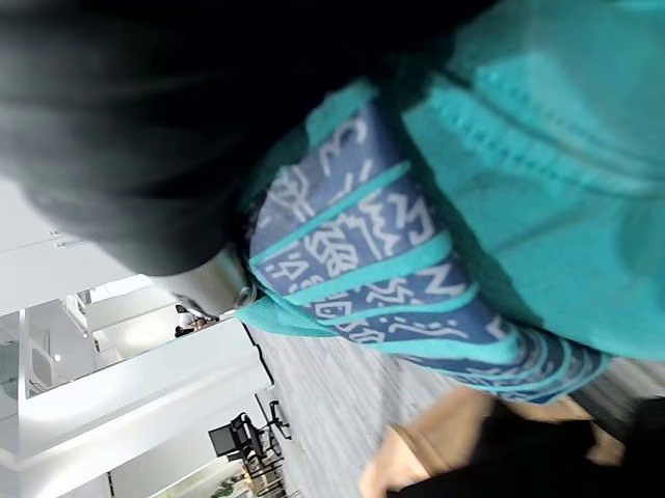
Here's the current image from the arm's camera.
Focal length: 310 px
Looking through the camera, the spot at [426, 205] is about 0.062 m away.
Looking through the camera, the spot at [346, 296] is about 0.074 m away.
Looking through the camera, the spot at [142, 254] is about 0.072 m away.
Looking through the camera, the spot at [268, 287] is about 0.086 m away.
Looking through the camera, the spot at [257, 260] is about 0.078 m away.
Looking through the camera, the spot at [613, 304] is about 0.074 m away.
